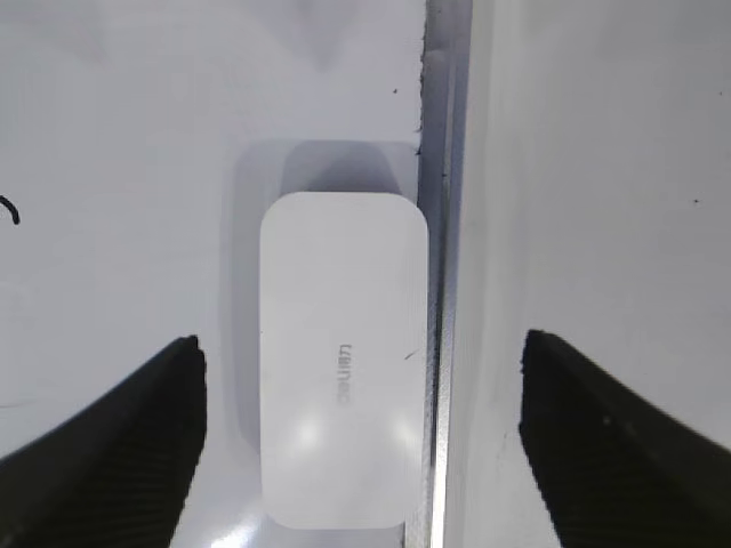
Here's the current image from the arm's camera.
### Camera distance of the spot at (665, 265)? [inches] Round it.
10 in

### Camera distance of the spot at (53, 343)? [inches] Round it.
9 in

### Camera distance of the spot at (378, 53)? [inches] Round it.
9 in

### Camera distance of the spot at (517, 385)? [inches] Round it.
10 in

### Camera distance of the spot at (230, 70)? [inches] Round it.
9 in

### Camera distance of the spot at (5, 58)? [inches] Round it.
9 in

